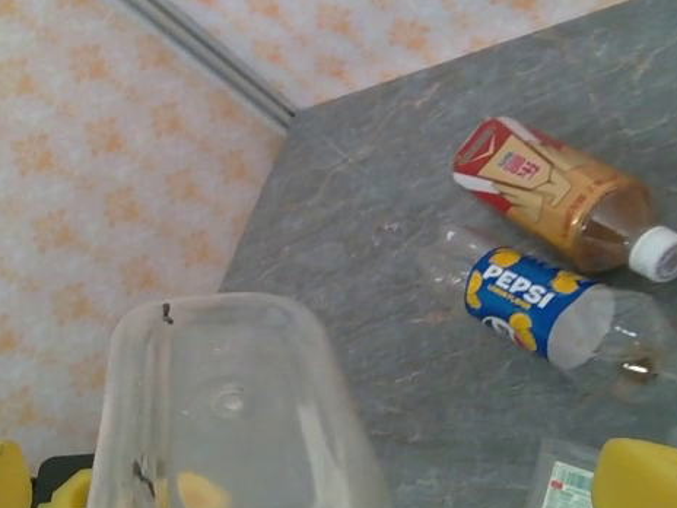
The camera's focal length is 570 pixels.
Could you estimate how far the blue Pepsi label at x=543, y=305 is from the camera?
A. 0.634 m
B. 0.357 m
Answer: B. 0.357 m
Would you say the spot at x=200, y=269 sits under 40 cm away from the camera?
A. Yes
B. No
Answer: B. No
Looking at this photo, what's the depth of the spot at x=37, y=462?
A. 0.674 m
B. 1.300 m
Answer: A. 0.674 m
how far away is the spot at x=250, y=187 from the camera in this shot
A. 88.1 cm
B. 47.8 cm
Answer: A. 88.1 cm
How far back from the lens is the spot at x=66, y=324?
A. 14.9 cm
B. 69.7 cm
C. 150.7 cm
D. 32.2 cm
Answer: B. 69.7 cm
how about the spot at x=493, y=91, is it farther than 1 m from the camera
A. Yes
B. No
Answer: B. No
